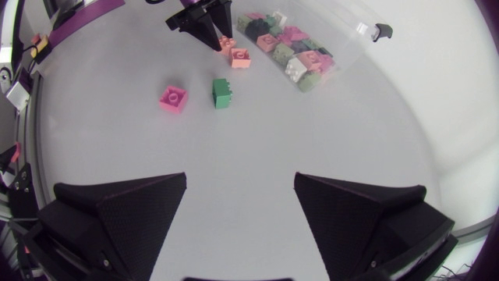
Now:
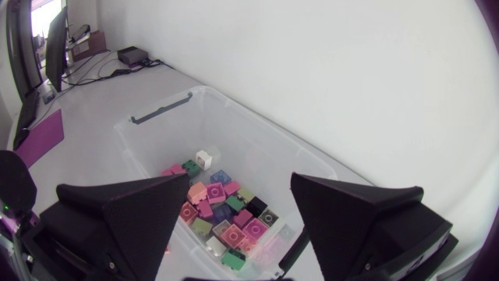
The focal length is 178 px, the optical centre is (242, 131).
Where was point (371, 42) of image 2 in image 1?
out of view
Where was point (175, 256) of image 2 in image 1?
[251, 72]
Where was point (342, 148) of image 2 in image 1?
[383, 58]
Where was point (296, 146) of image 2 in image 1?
[364, 5]
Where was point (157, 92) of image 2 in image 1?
out of view
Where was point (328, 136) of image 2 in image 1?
[373, 44]
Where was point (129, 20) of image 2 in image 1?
out of view
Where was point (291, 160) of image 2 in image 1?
[359, 15]
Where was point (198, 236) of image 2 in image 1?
[274, 62]
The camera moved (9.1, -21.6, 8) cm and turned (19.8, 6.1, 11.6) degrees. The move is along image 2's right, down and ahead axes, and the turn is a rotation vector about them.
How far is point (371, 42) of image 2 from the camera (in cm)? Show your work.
In image 1: out of view, so can't triangulate
Depth by eye ≈ 27.9 cm
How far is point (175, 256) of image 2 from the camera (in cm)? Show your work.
In image 1: (251, 72)
Lens distortion: too large to triangulate
Depth by eye ≈ 24.1 cm
